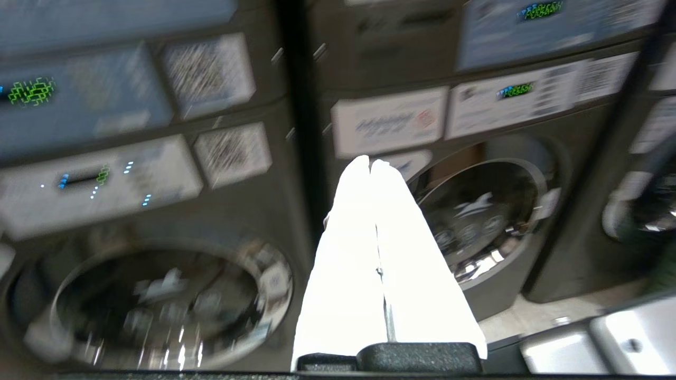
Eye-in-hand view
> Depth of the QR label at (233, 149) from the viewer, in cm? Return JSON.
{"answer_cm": 56.7}
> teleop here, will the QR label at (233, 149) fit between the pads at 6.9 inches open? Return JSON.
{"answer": true}
